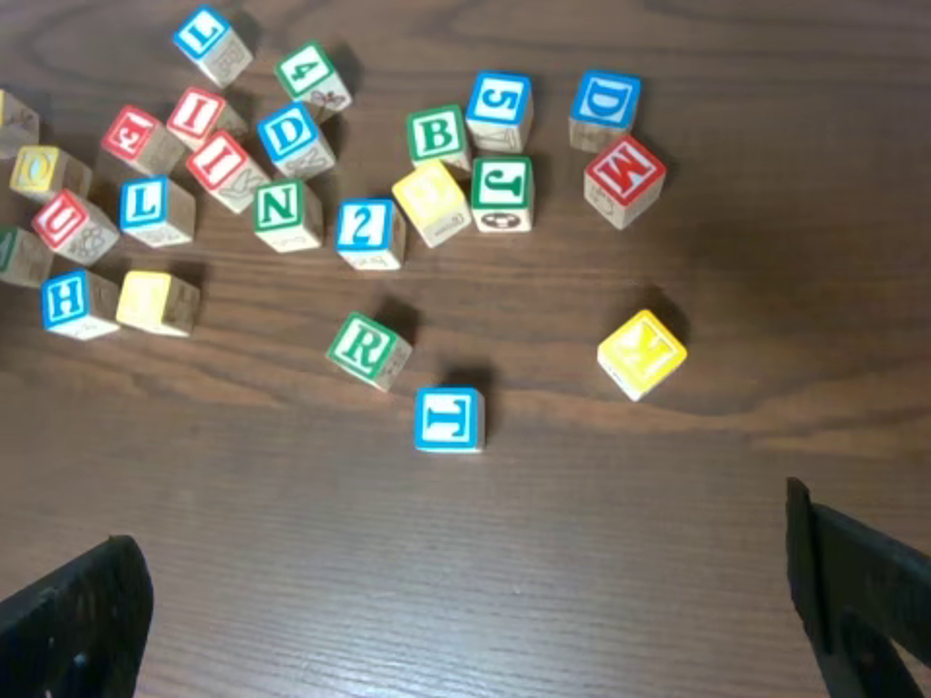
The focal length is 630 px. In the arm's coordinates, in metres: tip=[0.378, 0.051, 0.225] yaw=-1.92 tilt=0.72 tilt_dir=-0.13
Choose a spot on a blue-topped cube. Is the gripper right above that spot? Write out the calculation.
Blue-topped cube: pixel (447, 408)
Going straight down, the gripper lands at: (539, 537)
Offset right in the image ≈ -0.042 m
Offset up in the image ≈ 0.061 m
Image right, in the arm's axes = (cos(yaw), sin(yaw)) = (cos(-1.92), sin(-1.92)) = (-0.342, -0.940)
Image up, in the arm's axes = (-sin(yaw), cos(yaw)) = (0.940, -0.342)
Move = offset right · image right + offset up · image up = -0.042 · (-0.342, -0.940) + 0.061 · (0.940, -0.342) = (0.072, 0.019) m
Target = tip + move = (0.378, 0.051) + (0.072, 0.019) = (0.450, 0.070) m
Distance to move = √(0.072² + 0.019²) = 0.074 m
Lined up (within 0.02 m)? 0.074 ≥ 0.02, so no
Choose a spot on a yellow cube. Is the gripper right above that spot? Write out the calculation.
Yellow cube: pixel (158, 307)
Going straight down, the gripper lands at: (539, 537)
Offset right in the image ≈ -0.208 m
Offset up in the image ≈ 0.122 m
Image right, in the arm's axes = (cos(yaw), sin(yaw)) = (cos(-1.92), sin(-1.92)) = (-0.342, -0.940)
Image up, in the arm's axes = (-sin(yaw), cos(yaw)) = (0.940, -0.342)
Move = offset right · image right + offset up · image up = -0.208 · (-0.342, -0.940) + 0.122 · (0.940, -0.342) = (0.186, 0.154) m
Target = tip + move = (0.378, 0.051) + (0.186, 0.154) = (0.564, 0.205) m
Distance to move = √(0.186² + 0.154²) = 0.241 m
Lined up (within 0.02 m)? 0.241 ≥ 0.02, so no
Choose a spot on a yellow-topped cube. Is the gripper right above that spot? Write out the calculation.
Yellow-topped cube: pixel (429, 194)
Going straight down, the gripper lands at: (539, 537)
Offset right in the image ≈ -0.051 m
Offset up in the image ≈ 0.175 m
Image right, in the arm's axes = (cos(yaw), sin(yaw)) = (cos(-1.92), sin(-1.92)) = (-0.342, -0.940)
Image up, in the arm's axes = (-sin(yaw), cos(yaw)) = (0.940, -0.342)
Move = offset right · image right + offset up · image up = -0.051 · (-0.342, -0.940) + 0.175 · (0.940, -0.342) = (0.182, -0.012) m
Target = tip + move = (0.378, 0.051) + (0.182, -0.012) = (0.560, 0.039) m
Distance to move = √(0.182² + (-0.012)²) = 0.182 m
Lined up (within 0.02 m)? 0.182 ≥ 0.02, so no
